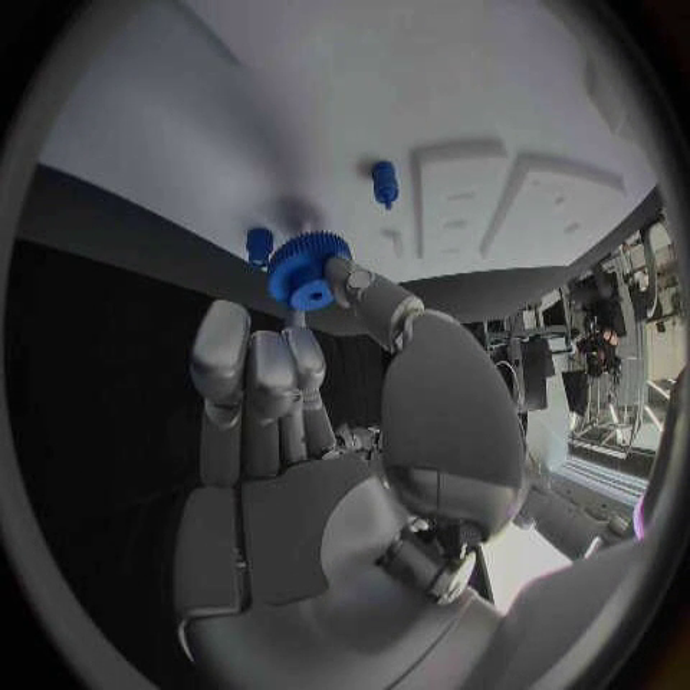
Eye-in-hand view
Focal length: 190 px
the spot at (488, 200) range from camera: 9.5 centimeters
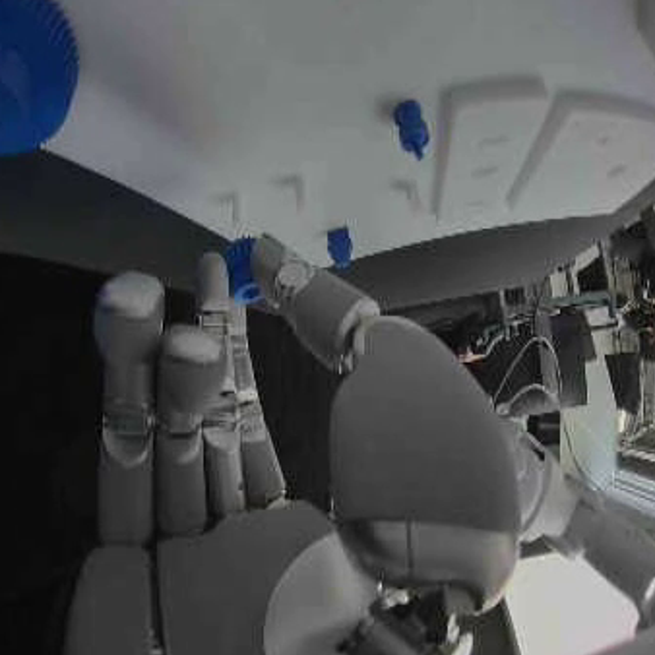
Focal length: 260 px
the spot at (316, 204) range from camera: 18.1 centimeters
